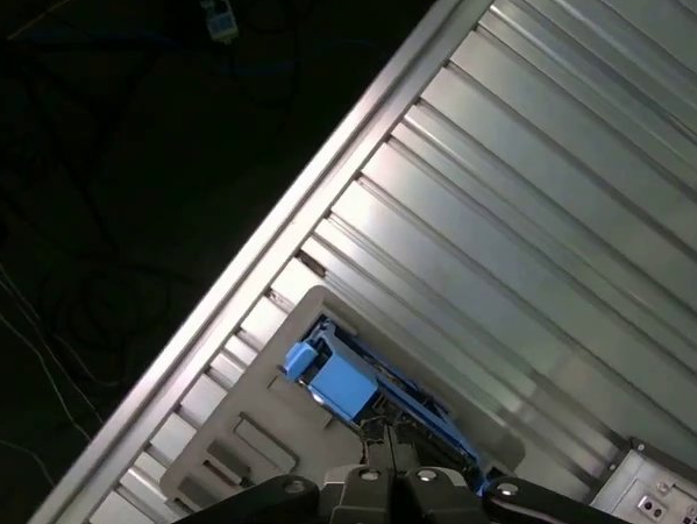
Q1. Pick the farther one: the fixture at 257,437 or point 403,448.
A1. the fixture at 257,437

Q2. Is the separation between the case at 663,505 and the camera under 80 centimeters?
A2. yep

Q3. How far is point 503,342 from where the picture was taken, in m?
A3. The camera is 0.374 meters from point 503,342.

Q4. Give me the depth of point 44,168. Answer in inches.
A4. The camera is 47.3 inches from point 44,168.

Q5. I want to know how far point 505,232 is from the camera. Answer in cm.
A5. It's 37.7 centimeters away.

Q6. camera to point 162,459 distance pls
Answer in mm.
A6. About 367 millimeters.

